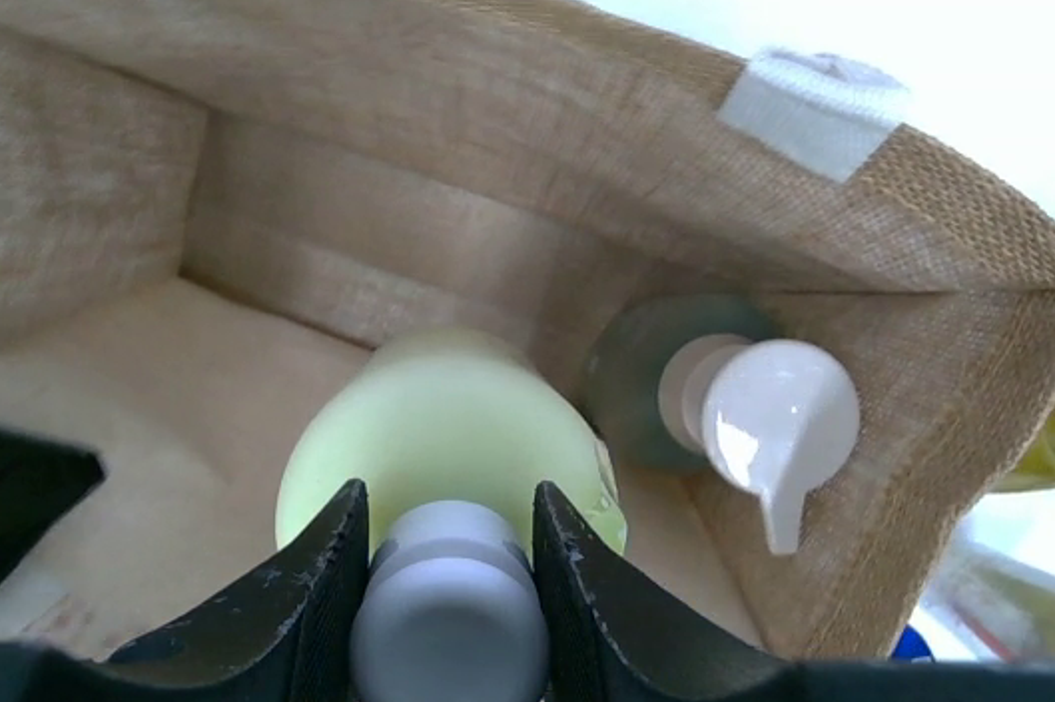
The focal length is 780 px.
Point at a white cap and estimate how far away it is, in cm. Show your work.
Pixel: (766, 407)
Opposite edges: (716, 468), (839, 364)
Apparent size = √((839 − 716)² + (468 − 364)²) = 161 px
Real size ≈ 4.8 cm
Depth = focal length × real size ÷ apparent size = 780 × 4.8 ÷ 161 = 23.3 cm
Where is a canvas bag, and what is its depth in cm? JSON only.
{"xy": [164, 166], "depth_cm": 36.0}
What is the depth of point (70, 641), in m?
0.234
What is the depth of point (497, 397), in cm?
17.4
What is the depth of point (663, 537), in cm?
32.3
